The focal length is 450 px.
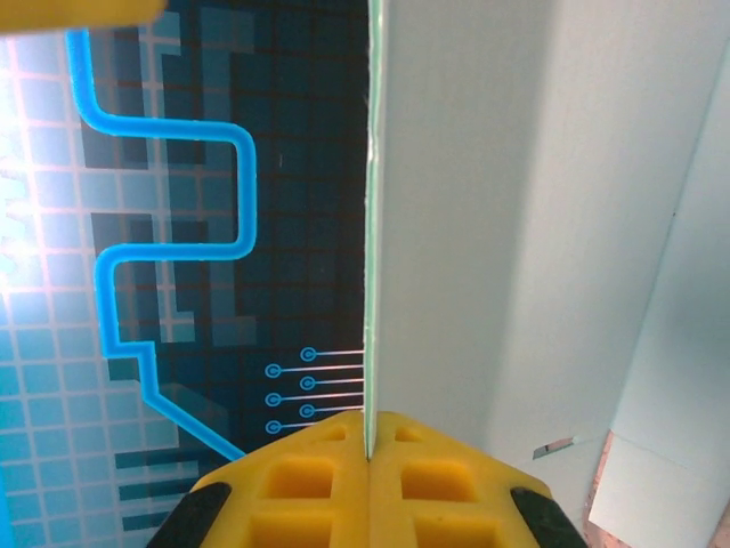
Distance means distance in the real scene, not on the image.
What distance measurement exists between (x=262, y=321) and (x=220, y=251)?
87 mm

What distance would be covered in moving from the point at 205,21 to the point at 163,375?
0.348 m

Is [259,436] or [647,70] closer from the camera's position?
[647,70]

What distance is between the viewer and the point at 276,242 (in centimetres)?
45.7

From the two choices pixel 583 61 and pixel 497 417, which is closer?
pixel 583 61

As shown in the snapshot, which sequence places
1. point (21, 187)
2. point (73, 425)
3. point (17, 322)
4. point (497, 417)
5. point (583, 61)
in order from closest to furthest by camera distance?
point (583, 61), point (497, 417), point (21, 187), point (17, 322), point (73, 425)

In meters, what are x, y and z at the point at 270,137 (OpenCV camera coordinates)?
(-0.090, -0.130, 0.426)

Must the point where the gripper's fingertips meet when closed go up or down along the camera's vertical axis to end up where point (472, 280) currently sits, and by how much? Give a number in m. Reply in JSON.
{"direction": "up", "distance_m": 0.033}

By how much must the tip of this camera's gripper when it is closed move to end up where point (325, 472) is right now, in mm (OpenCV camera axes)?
(-8, -2, -22)

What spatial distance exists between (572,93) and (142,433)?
528mm

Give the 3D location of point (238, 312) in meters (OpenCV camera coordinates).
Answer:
(-0.133, 0.041, 0.469)

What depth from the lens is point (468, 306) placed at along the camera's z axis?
109 mm

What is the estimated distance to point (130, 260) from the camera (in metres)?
0.430

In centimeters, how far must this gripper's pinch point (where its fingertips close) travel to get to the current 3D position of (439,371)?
2.6

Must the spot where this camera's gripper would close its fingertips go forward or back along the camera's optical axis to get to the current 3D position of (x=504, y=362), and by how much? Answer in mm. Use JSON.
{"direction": "forward", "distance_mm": 27}

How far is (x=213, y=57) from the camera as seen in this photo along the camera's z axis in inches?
15.60

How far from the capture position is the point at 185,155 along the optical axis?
41.4 cm

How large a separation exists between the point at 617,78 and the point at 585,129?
0.048 feet

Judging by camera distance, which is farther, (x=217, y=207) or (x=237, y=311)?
(x=237, y=311)

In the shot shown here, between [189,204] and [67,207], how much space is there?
0.107m

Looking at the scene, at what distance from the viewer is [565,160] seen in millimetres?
109

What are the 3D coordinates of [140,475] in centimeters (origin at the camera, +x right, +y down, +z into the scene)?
(-25.4, 22.9, 49.8)

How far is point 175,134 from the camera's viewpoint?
1.334 feet

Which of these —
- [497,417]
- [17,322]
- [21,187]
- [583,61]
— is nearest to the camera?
[583,61]

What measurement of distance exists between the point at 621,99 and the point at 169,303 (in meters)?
0.436

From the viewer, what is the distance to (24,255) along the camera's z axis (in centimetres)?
40.8

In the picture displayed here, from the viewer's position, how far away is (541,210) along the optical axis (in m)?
0.111
